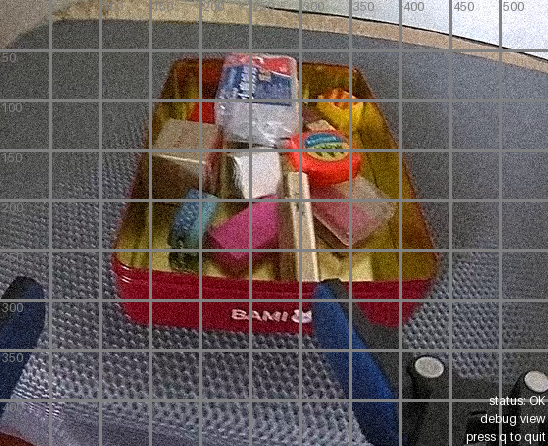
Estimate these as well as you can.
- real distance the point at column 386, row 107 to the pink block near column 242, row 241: 24.3 cm
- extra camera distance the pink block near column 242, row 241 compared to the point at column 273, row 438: 5.2 cm
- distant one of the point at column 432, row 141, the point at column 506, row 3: the point at column 506, row 3
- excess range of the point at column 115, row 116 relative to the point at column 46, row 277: 12.2 cm
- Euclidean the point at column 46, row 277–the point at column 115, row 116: 18.6 cm
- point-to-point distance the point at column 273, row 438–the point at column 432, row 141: 30.0 cm
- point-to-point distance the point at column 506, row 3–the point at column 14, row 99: 73.7 cm
